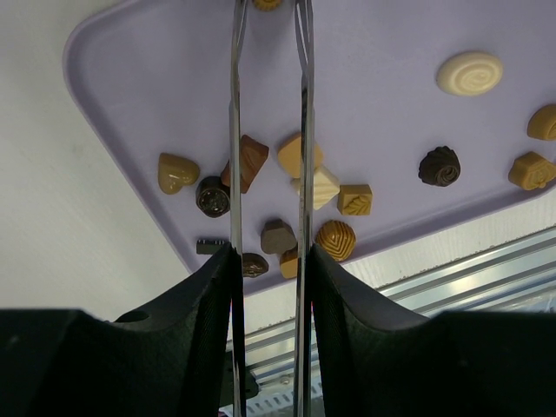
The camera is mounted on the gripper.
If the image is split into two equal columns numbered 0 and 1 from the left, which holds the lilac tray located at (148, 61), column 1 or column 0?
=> column 0
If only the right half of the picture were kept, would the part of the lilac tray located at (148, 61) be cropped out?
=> yes
